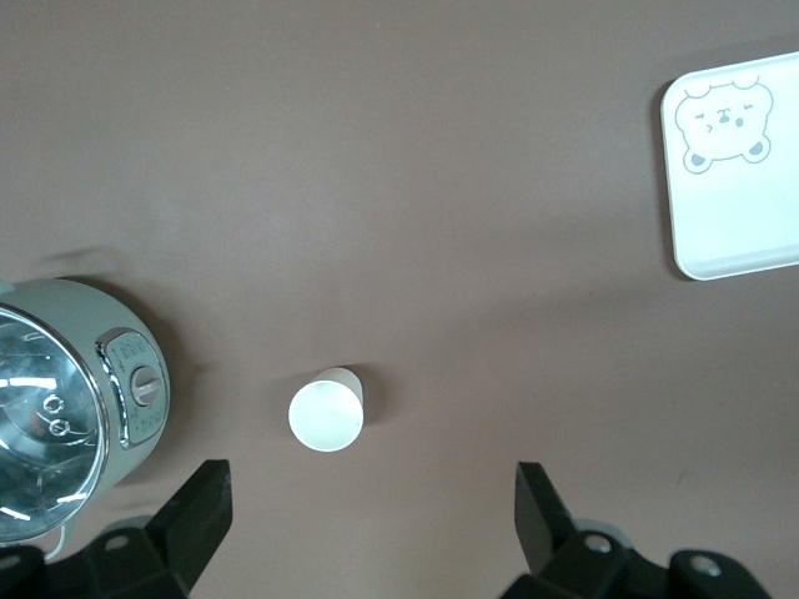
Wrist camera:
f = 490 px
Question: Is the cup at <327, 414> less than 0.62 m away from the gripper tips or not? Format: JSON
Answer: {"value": true}

